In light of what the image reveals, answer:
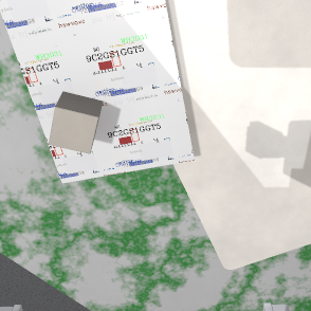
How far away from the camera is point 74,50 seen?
0.33 m

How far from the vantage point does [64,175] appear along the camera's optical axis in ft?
1.25

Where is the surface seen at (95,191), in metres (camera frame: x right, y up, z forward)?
(-0.055, -0.033, 0.406)

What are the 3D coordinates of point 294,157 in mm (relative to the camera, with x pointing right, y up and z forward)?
(124, -1, 389)

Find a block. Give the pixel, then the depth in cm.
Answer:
(75, 121), 32.0 cm

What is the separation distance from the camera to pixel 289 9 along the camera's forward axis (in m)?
0.33

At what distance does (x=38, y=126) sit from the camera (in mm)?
374

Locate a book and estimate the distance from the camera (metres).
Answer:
[100,56], 0.329 metres

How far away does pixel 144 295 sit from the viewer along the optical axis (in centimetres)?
47.2

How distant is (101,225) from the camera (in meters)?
0.43

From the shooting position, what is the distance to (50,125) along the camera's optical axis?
0.36m

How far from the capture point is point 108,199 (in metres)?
0.41
